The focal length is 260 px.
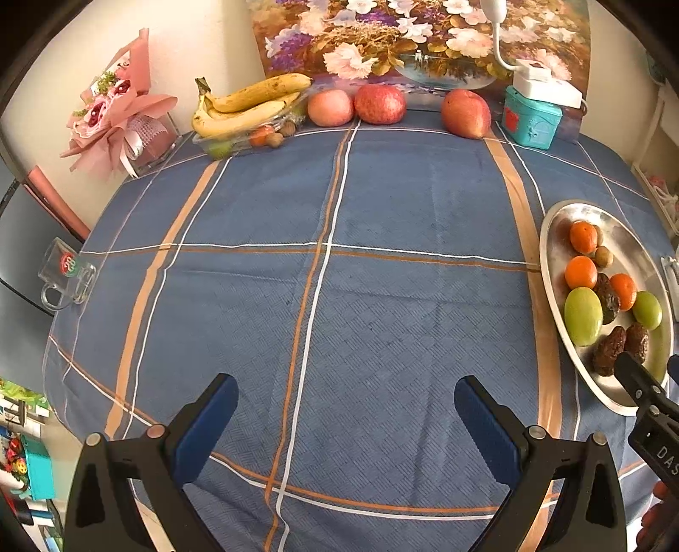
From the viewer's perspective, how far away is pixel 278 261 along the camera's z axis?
24.3cm

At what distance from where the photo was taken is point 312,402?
0.182 metres

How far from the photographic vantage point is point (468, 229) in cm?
22.6

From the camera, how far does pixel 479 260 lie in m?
0.211

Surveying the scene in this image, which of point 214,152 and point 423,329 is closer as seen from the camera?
point 423,329

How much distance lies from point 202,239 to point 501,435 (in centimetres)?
32.8

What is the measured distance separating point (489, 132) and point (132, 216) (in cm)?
64.0

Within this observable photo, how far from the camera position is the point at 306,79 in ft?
0.904

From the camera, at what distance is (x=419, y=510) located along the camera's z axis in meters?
0.133

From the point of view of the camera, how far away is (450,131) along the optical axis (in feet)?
0.972

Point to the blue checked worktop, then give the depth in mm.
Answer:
[331,263], 232 mm

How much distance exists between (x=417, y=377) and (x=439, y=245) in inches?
4.71

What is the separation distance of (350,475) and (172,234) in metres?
0.352

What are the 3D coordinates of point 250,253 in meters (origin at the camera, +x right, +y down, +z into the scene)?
(-0.095, -0.046, 0.253)

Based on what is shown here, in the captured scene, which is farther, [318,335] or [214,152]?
[214,152]

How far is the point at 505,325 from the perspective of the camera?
0.600 feet

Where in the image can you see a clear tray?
(221, 146)

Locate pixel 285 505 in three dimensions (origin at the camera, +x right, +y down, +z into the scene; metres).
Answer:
(-0.043, 0.154, 0.145)
